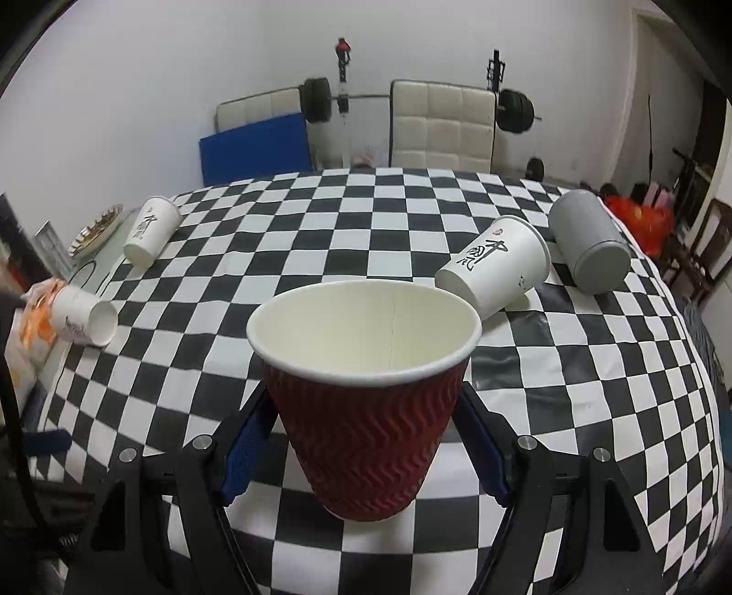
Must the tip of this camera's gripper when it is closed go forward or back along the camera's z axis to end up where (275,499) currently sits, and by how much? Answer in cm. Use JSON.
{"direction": "forward", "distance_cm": 2.5}

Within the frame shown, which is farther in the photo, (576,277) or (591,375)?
(576,277)

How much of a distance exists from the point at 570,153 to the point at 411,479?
2.967 m

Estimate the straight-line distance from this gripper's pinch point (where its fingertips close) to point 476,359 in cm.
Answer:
12.7

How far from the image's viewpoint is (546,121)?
1.630 meters

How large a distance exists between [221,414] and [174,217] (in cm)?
32.0

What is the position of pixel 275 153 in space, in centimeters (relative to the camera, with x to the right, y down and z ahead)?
(-35.7, -63.7, 97.8)

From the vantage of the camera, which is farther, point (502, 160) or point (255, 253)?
point (502, 160)

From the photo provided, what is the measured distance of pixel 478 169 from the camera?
96.6cm

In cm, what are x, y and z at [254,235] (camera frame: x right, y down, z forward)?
(-14.2, -9.8, 34.0)

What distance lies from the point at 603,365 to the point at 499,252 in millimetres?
162

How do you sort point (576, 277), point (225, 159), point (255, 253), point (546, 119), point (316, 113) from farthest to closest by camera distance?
1. point (546, 119)
2. point (316, 113)
3. point (225, 159)
4. point (255, 253)
5. point (576, 277)

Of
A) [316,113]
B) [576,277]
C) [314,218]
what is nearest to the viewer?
[576,277]

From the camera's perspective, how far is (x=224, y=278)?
11.45 inches

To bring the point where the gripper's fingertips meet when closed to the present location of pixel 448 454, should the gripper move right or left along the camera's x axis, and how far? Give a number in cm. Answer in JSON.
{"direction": "right", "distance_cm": 5.7}

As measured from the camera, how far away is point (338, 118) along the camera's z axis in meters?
1.681

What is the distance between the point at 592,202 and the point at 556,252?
0.289 ft

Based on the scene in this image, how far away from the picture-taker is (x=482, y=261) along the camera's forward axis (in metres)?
0.203

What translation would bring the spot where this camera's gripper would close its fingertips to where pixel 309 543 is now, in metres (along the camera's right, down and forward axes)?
(-0.037, 0.115, 0.005)

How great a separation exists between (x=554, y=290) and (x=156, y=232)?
515 millimetres

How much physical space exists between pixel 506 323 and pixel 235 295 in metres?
0.270

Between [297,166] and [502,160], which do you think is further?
[502,160]

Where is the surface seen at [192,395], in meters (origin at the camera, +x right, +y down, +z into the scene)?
(-0.147, 0.073, 0.203)

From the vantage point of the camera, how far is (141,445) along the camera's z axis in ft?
0.555

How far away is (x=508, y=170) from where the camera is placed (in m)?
2.066

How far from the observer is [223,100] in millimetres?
958

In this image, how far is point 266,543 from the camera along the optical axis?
0.133 meters
